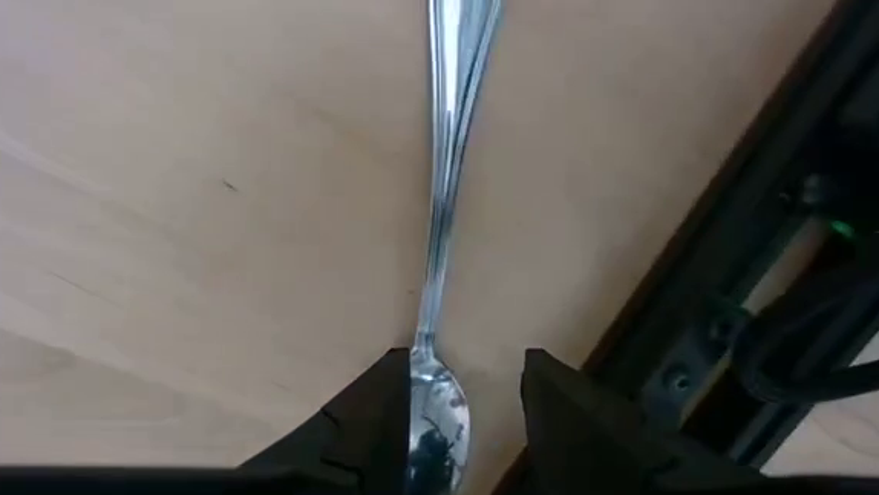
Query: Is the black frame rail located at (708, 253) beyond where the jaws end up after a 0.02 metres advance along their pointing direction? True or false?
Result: true
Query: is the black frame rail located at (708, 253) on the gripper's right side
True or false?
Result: true
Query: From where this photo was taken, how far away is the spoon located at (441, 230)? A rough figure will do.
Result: About 0.14 metres.
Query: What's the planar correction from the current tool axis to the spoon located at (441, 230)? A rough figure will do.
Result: Shift it 0.00 metres to the left and 0.02 metres up.
